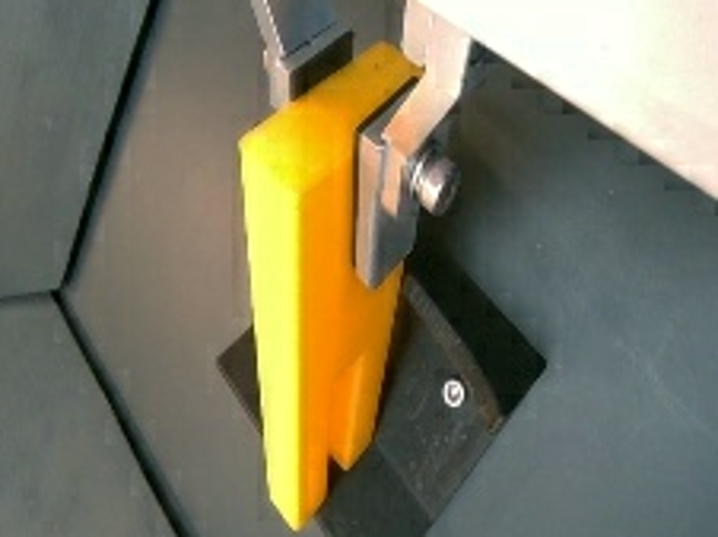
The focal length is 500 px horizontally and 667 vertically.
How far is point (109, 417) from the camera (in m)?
0.368
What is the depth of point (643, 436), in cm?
19.1
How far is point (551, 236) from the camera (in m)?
0.204
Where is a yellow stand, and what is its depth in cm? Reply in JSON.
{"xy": [322, 338], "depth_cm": 15.4}
